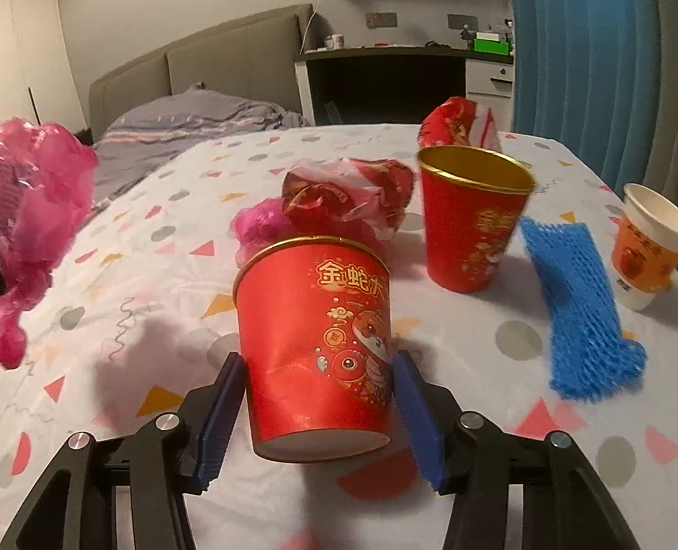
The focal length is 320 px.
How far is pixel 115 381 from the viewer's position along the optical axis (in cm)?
16.6

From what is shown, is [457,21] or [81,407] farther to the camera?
[457,21]

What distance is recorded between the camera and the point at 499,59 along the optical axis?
94.1 centimetres

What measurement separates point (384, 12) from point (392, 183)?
5.794 feet

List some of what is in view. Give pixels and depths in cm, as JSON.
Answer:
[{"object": "table", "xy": [154, 275], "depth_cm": 25.3}]

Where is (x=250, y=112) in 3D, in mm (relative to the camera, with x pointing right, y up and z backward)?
(-395, 750, -1297)

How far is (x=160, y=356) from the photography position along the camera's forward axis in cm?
18.3

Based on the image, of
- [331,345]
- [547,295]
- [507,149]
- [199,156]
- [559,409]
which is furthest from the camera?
[199,156]

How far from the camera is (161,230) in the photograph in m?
0.318

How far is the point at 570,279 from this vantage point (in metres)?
0.193

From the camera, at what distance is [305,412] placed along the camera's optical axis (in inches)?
3.64

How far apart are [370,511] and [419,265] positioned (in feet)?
0.552

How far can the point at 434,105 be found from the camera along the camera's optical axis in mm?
1235

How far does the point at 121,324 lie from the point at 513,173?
0.301 meters

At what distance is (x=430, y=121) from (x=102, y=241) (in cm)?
41.5

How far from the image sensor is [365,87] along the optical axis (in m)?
1.360

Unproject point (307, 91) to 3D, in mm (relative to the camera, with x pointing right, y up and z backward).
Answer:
(-126, 791, -1211)

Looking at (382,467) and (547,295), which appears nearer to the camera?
(382,467)
